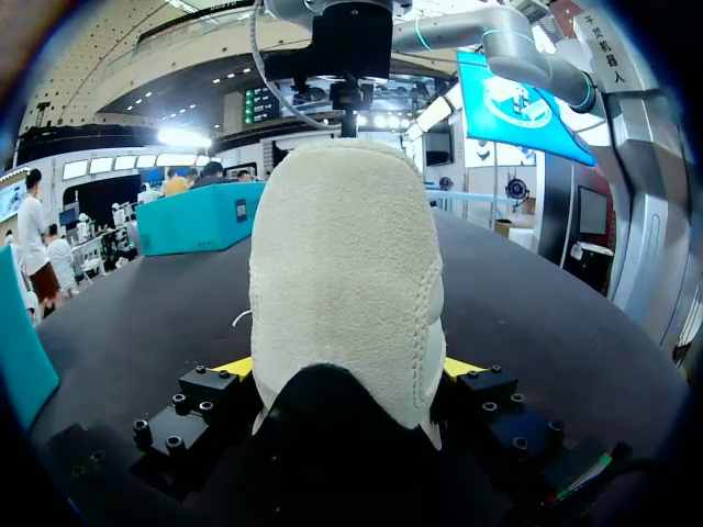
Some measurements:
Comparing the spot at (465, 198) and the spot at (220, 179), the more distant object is the spot at (465, 198).
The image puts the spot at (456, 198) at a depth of 2.18 metres.
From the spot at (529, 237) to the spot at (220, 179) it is 2.68 metres.
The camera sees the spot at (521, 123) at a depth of 0.91 metres.
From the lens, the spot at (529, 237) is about 1.53 metres away.
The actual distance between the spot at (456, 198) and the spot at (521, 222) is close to 0.74 metres.
